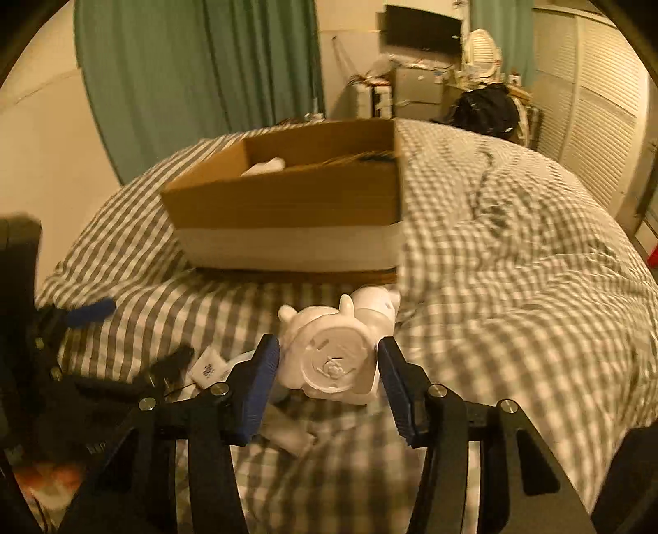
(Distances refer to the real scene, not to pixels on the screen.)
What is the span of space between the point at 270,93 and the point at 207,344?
8.011 ft

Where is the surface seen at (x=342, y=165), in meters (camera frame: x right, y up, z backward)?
(0.009, 0.069, -0.147)

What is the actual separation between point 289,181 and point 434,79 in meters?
2.16

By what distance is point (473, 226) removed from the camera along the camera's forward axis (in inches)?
11.57

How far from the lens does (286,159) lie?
329 mm

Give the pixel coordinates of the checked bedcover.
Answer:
(514, 309)

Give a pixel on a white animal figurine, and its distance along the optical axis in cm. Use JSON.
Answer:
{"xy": [332, 361], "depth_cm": 10.9}

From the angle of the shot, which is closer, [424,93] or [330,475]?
[330,475]

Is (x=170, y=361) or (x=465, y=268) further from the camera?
(x=465, y=268)

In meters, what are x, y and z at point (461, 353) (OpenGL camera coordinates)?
(0.095, -0.056, -0.158)

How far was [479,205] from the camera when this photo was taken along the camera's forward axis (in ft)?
1.12

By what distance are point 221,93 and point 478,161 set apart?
224.4 cm

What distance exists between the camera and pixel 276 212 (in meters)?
0.18

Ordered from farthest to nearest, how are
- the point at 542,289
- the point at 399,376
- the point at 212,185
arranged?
the point at 542,289, the point at 212,185, the point at 399,376

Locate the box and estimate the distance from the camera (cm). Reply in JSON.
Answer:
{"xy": [288, 205], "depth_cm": 17.3}

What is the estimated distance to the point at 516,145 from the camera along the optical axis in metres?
0.52

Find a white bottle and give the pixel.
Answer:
[377, 300]

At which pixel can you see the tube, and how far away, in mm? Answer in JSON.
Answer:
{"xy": [210, 367], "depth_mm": 180}

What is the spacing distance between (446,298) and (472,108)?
4.658 ft

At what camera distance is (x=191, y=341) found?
186 mm

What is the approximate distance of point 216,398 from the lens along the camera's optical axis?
0.07 meters

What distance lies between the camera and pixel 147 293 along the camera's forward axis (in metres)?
0.20
